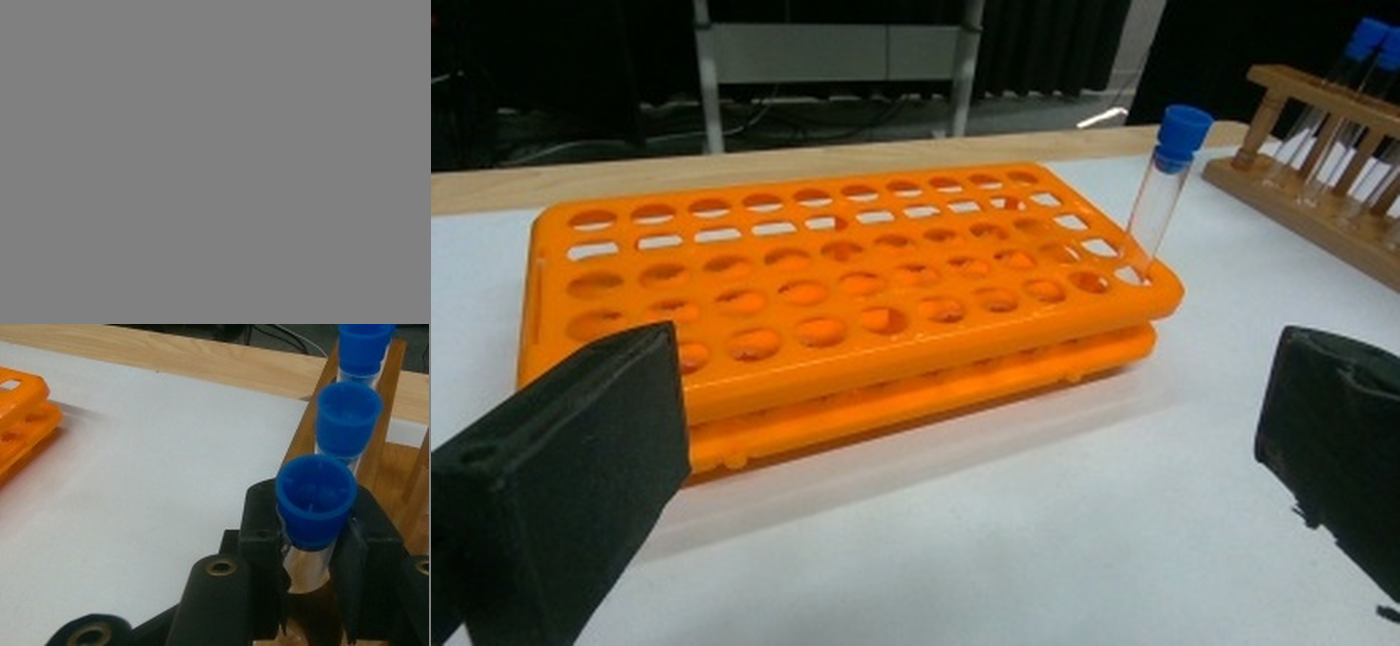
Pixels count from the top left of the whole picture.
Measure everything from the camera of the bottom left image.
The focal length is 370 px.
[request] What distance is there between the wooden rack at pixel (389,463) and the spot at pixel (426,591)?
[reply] Roughly 170 millimetres.
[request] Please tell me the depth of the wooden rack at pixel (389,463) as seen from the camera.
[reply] Somewhere near 210 millimetres.
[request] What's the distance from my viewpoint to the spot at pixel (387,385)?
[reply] Roughly 153 millimetres from the viewpoint.
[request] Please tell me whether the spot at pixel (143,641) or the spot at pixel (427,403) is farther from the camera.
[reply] The spot at pixel (427,403) is further.
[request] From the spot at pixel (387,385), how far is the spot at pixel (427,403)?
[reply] 175 millimetres
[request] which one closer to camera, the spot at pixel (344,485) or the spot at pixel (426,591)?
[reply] The spot at pixel (426,591) is the nearer one.
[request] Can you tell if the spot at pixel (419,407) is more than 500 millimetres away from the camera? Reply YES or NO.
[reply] NO
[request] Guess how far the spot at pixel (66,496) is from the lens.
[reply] 266 millimetres or so.
